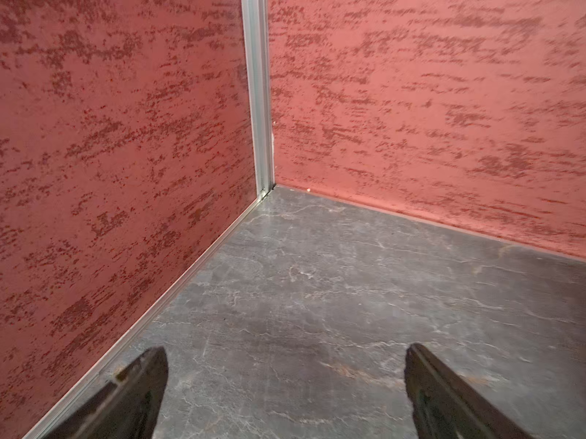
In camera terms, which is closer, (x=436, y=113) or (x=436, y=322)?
(x=436, y=322)

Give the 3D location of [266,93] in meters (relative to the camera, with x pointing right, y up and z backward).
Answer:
(-0.053, 0.232, -0.484)

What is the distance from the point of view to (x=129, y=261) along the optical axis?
0.321 meters

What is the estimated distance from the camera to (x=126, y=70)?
26.2cm

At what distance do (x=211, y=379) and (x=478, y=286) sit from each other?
367 mm

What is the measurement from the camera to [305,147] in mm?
526

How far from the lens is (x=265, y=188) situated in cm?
58.4

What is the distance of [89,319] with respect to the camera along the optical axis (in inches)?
11.36

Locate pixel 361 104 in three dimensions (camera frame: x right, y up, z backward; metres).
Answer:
(0.120, 0.190, -0.441)

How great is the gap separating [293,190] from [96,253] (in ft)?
1.197

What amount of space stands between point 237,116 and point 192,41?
14.4 cm

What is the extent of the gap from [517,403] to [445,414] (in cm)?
27.3

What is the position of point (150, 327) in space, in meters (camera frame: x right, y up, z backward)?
(-0.176, -0.125, -0.297)

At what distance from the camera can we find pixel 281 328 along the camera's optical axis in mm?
303

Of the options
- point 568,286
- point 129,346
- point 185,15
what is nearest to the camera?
point 129,346

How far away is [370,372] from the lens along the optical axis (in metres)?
0.267

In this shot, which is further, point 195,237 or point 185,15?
point 195,237

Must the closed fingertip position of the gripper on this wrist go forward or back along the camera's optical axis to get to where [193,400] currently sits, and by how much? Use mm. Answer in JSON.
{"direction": "forward", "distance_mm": 148}

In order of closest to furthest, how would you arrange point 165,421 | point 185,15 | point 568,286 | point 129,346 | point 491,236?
point 165,421, point 129,346, point 185,15, point 568,286, point 491,236

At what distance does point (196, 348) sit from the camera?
0.925 ft

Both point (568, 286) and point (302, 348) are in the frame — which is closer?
point (302, 348)

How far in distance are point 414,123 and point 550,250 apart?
0.978 ft

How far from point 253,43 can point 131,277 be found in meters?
0.403

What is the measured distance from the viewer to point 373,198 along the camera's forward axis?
52.5cm

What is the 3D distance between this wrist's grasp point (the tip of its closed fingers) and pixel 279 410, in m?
0.190

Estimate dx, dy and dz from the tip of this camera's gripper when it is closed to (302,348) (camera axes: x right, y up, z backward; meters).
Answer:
(0.014, -0.089, -0.190)

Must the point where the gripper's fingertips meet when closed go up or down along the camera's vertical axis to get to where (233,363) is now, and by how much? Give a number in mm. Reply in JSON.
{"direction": "down", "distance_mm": 99}
